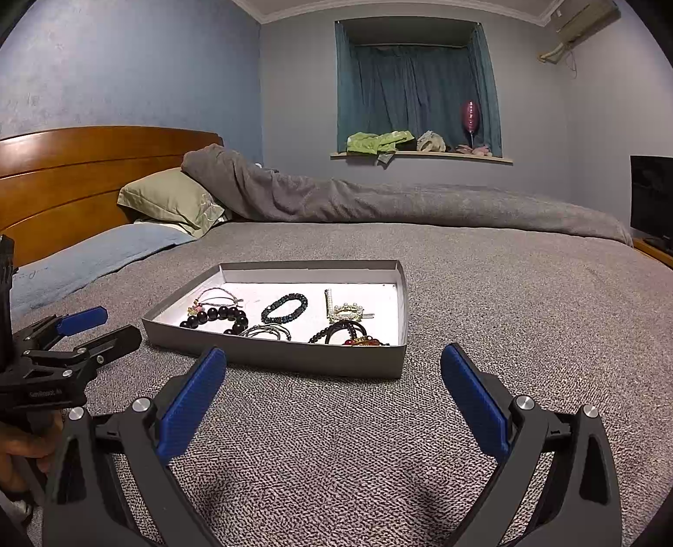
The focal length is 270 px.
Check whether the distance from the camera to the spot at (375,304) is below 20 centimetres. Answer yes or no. no
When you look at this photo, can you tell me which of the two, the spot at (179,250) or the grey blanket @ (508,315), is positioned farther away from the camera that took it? the spot at (179,250)
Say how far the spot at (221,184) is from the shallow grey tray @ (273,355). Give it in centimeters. 96.1 centimetres
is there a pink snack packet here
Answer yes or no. no
